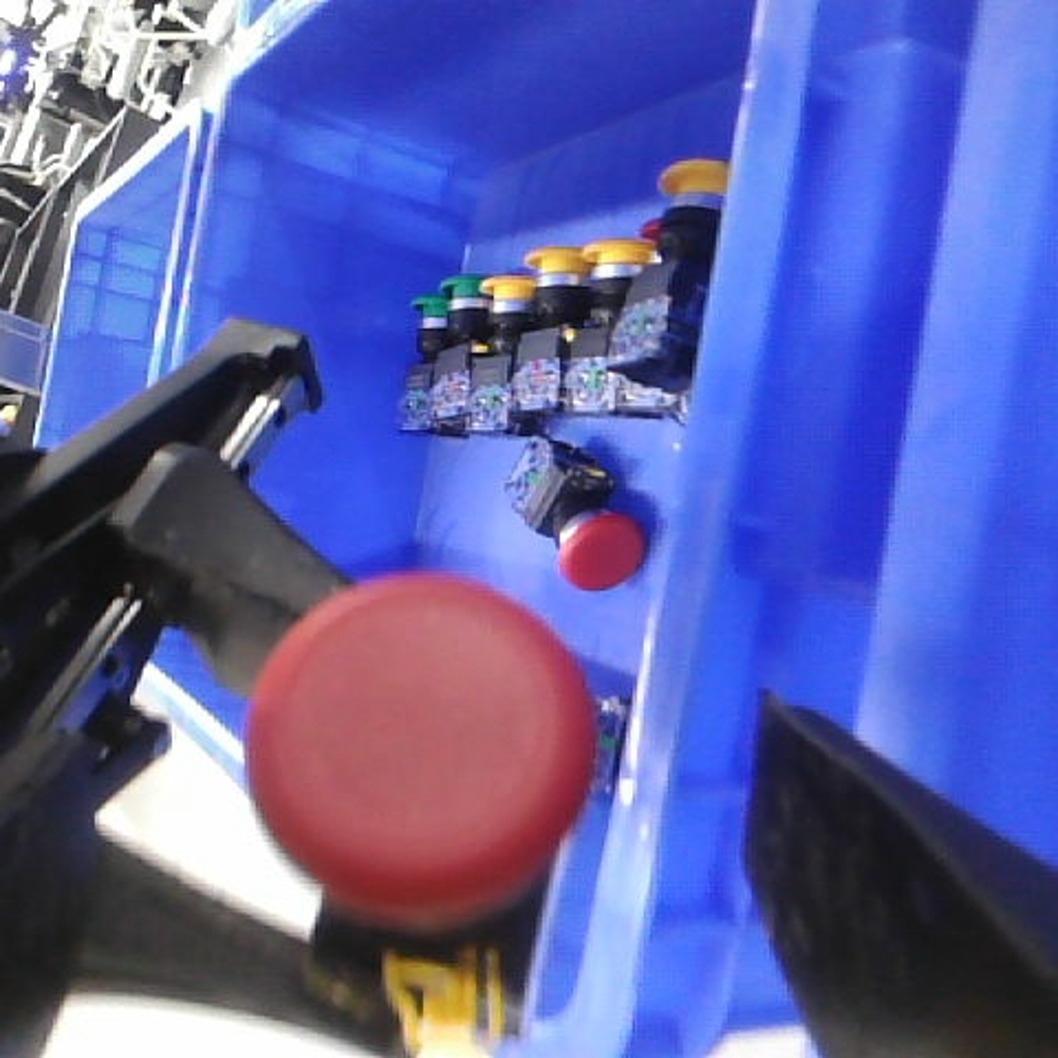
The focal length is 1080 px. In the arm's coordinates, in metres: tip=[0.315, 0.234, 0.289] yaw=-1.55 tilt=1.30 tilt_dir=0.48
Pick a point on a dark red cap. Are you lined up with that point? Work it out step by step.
Dark red cap: at (422, 737)
Spot straight below the gripper: (421, 799)
Gap right in the image ≈ 0.014 m
Gap up in the image ≈ -0.001 m
Image right, in the arm's axes = (cos(yaw), sin(yaw)) = (cos(-1.55), sin(-1.55)) = (0.021, -1.000)
Image up, in the arm's axes = (-sin(yaw), cos(yaw)) = (1.000, 0.021)
Move = gap right × image right + gap up × image up = 0.014 × (0.021, -1.000) + (-0.001) × (1.000, 0.021) = (-0.001, -0.014) m
Goal = tip + move = (0.315, 0.234) + (-0.001, -0.014) = (0.314, 0.220) m
Length of the move = √((-0.001)² + (-0.014)²) = 0.014 m
Lined up (within 0.02 m)? 0.014 < 0.02, so yes
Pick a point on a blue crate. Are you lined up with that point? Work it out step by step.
Blue crate: at (922, 463)
Spot straight below the gripper: (421, 799)
Gap right in the image ≈ 0.030 m
Gap up in the image ≈ 0.055 m
Image right, in the arm's axes = (cos(yaw), sin(yaw)) = (cos(-1.55), sin(-1.55)) = (0.021, -1.000)
Image up, in the arm's axes = (-sin(yaw), cos(yaw)) = (1.000, 0.021)
Move = gap right × image right + gap up × image up = 0.030 × (0.021, -1.000) + 0.055 × (1.000, 0.021) = (0.056, -0.029) m
Goal = tip + move = (0.315, 0.234) + (0.056, -0.029) = (0.371, 0.205) m
Length of the move = √(0.056² + (-0.029)²) = 0.063 m
Lined up (within 0.02 m)? 0.063 ≥ 0.02, so no
